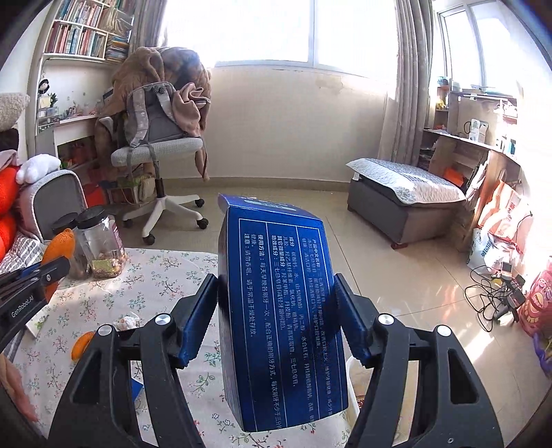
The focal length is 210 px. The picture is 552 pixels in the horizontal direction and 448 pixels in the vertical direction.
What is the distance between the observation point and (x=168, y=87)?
0.857 m

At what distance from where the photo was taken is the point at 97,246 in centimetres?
36.2

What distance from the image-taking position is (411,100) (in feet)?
3.842

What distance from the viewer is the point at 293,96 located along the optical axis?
1456 millimetres

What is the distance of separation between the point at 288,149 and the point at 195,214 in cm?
95.5

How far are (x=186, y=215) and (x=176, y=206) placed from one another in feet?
0.284

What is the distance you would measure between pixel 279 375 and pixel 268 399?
1.3 cm

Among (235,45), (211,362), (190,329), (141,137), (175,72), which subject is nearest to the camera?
(190,329)

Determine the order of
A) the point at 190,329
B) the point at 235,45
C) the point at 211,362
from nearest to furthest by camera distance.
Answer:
the point at 190,329
the point at 211,362
the point at 235,45

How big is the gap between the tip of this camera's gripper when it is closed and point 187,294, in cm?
33.1

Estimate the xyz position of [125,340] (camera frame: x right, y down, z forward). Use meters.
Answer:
(-0.061, 0.047, 0.061)

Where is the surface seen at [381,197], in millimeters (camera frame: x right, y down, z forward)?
(583, -154, 1078)

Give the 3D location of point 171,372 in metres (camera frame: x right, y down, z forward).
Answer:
(-0.033, 0.047, 0.050)

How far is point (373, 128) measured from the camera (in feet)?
5.092

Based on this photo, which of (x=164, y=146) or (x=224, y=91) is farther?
(x=224, y=91)

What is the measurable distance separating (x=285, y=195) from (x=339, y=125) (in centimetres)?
74.8

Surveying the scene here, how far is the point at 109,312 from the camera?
0.306 metres

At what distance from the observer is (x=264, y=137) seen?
1619 mm

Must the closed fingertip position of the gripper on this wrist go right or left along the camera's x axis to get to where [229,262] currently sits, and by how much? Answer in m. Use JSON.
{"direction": "left", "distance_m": 0.022}

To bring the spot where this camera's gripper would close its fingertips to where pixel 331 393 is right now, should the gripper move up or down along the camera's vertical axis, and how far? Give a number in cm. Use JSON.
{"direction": "down", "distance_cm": 4.7}

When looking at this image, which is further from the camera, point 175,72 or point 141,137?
point 175,72

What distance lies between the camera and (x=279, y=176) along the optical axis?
69.88 inches

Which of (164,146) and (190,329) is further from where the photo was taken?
(164,146)

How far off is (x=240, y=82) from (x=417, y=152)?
1529mm

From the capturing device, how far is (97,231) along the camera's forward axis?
349mm

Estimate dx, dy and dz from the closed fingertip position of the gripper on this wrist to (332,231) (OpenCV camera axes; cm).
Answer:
(31.7, 0.0, 104.3)

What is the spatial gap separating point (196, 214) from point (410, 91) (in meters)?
1.742
